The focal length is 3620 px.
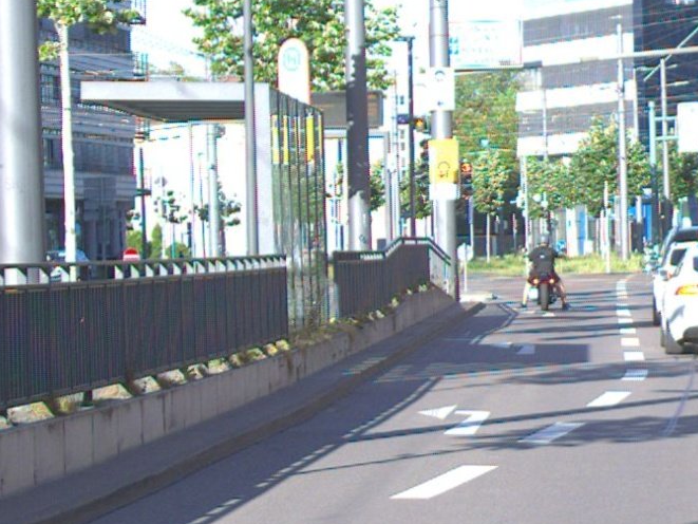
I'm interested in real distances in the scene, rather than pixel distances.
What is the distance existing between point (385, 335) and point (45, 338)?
73.7ft

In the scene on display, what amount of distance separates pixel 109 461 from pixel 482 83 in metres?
55.8

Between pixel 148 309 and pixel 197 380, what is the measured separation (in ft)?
6.51

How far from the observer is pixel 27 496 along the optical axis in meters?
20.6

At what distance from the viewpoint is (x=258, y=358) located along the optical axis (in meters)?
31.4

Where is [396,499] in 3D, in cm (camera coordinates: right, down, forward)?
(30, 150, 2305)

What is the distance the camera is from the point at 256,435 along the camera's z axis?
2756 cm

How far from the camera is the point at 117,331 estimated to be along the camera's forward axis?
24.4 metres

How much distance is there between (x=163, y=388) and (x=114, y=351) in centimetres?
176

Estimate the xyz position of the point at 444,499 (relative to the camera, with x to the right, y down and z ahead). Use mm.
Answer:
(603, 1500, 23008)

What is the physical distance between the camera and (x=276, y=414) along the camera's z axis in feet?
101

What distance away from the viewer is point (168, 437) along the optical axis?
25398 mm

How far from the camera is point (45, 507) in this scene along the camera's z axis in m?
20.8

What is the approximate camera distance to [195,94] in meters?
37.3

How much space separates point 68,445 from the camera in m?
21.8

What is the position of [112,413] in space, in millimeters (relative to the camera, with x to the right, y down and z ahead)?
(-1559, 992, 23892)
